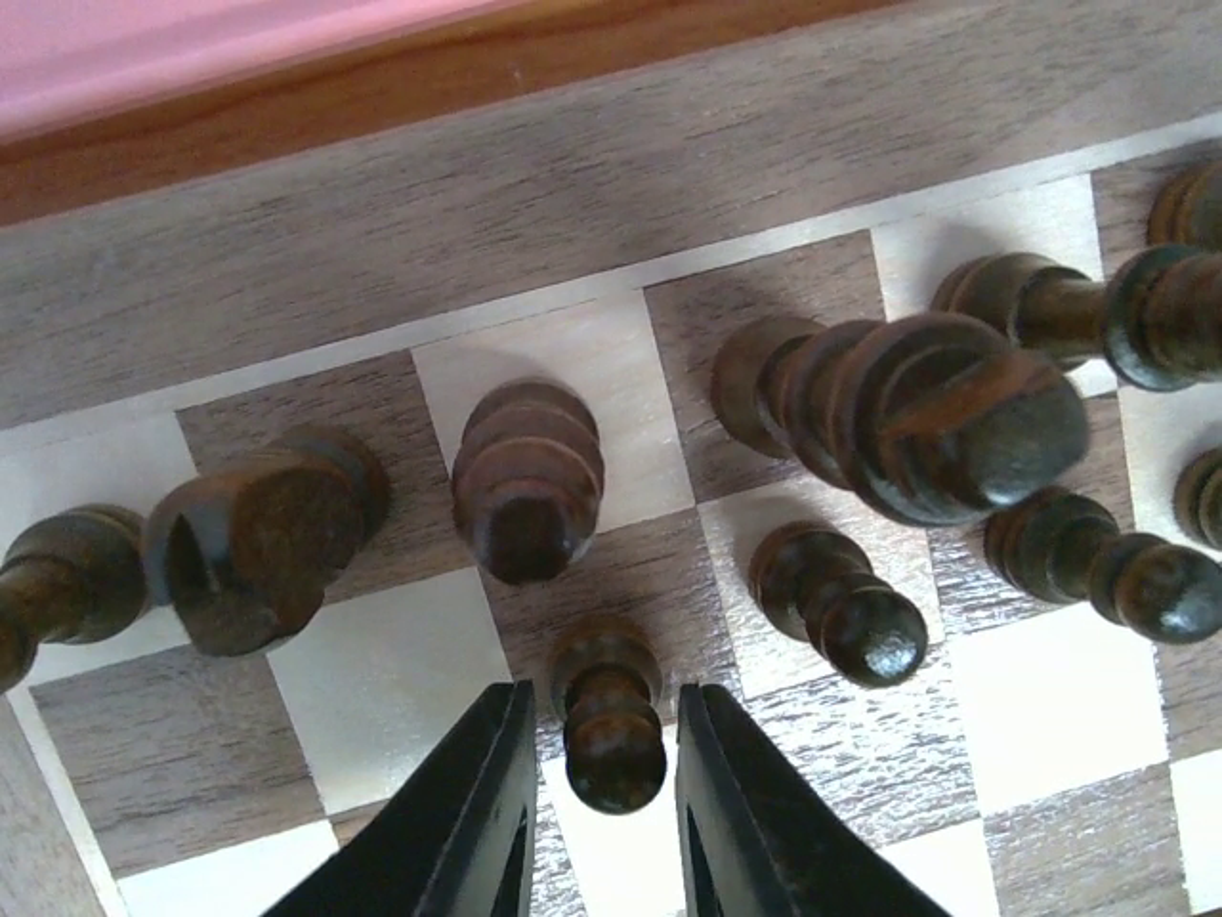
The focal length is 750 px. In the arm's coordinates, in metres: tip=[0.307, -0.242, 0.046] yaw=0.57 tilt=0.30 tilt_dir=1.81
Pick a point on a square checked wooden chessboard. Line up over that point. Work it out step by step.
Square checked wooden chessboard: pixel (1037, 774)
Spot straight below the gripper: (609, 731)
Offset right in the image ~ 0.066 m
Offset up in the image ~ -0.015 m
Image right, in the arm's axes = (cos(yaw), sin(yaw)) = (cos(0.57), sin(0.57)) = (0.842, 0.540)
Image up, in the arm's axes = (-sin(yaw), cos(yaw)) = (-0.540, 0.842)
Move = offset right * image right + offset up * image up = 0.066 * (0.842, 0.540) + (-0.015) * (-0.540, 0.842) = (0.064, 0.023) m
Goal = tip + move = (0.307, -0.242) + (0.064, 0.023) = (0.371, -0.219) m
Length of the move = sqrt(0.064**2 + 0.023**2) = 0.068 m
Lined up to begin with (within 0.02 m)? 0.068 >= 0.02, so no
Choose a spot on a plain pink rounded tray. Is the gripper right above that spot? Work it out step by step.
Plain pink rounded tray: pixel (79, 58)
Spot straight below the gripper: (609, 731)
Offset right in the image ~ -0.071 m
Offset up in the image ~ 0.088 m
Image right, in the arm's axes = (cos(yaw), sin(yaw)) = (cos(0.57), sin(0.57)) = (0.842, 0.540)
Image up, in the arm's axes = (-sin(yaw), cos(yaw)) = (-0.540, 0.842)
Move = offset right * image right + offset up * image up = -0.071 * (0.842, 0.540) + 0.088 * (-0.540, 0.842) = (-0.107, 0.036) m
Goal = tip + move = (0.307, -0.242) + (-0.107, 0.036) = (0.200, -0.206) m
Length of the move = sqrt((-0.107)**2 + 0.036**2) = 0.113 m
Lined up (within 0.02 m)? 0.113 >= 0.02, so no
